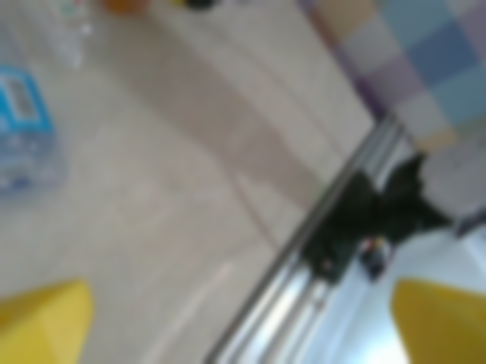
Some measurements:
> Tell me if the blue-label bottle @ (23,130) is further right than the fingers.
No
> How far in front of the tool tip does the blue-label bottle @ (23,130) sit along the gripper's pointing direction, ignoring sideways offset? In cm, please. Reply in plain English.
13.2 cm or so.
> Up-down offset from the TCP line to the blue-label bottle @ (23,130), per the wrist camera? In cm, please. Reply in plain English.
About 1.6 cm up.
